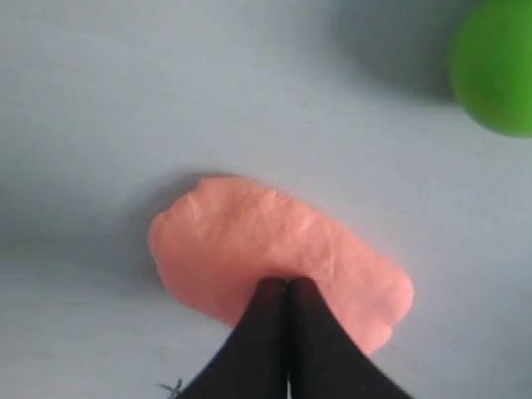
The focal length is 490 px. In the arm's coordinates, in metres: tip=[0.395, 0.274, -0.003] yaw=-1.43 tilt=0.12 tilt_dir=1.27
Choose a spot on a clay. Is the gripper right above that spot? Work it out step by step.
Clay: pixel (235, 232)
Where the gripper would land: (293, 288)
Error right in the picture ~ -0.014 m
Error up in the picture ~ 0.019 m
Picture right, in the arm's axes = (cos(yaw), sin(yaw)) = (cos(-1.43), sin(-1.43)) = (0.140, -0.990)
Picture up, in the arm's axes = (-sin(yaw), cos(yaw)) = (0.990, 0.140)
Move = error right * picture right + error up * picture up = -0.014 * (0.140, -0.990) + 0.019 * (0.990, 0.140) = (0.017, 0.017) m
Goal = tip + move = (0.395, 0.274) + (0.017, 0.017) = (0.412, 0.291) m
Length of the move = sqrt(0.017**2 + 0.017**2) = 0.024 m
Lined up (within 0.02 m)? 0.024 >= 0.02, so no
